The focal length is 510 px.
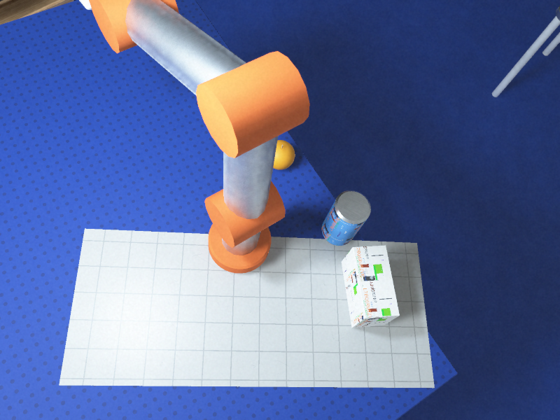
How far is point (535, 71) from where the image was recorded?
2.204 metres

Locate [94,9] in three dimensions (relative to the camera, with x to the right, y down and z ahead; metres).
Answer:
(-0.266, -0.287, 0.726)

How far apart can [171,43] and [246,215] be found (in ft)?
0.878

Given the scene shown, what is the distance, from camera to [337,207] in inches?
35.18

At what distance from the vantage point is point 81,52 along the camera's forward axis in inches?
43.41

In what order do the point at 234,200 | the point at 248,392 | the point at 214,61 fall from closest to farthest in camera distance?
the point at 214,61
the point at 234,200
the point at 248,392

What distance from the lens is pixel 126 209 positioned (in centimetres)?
97.0

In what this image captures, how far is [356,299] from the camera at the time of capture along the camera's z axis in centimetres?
89.7

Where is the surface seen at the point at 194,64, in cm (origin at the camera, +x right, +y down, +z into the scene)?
(-10.1, -17.1, 59.6)

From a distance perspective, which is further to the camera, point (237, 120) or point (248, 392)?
point (248, 392)

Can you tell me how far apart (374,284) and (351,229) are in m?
0.106

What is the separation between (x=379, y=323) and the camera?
3.024 feet

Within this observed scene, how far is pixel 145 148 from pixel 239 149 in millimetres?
531

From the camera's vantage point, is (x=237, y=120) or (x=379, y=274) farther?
(x=379, y=274)

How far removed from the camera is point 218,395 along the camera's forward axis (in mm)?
857

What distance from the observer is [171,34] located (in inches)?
24.77

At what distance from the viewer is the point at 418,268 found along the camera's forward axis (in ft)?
3.280

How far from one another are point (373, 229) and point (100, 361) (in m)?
1.148

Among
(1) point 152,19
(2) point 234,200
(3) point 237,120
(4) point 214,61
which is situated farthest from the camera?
(2) point 234,200

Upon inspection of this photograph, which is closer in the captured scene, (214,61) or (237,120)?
(237,120)

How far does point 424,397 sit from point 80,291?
639 mm

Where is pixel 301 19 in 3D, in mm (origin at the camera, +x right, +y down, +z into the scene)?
(91, -807, 2149)

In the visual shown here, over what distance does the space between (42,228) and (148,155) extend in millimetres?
242
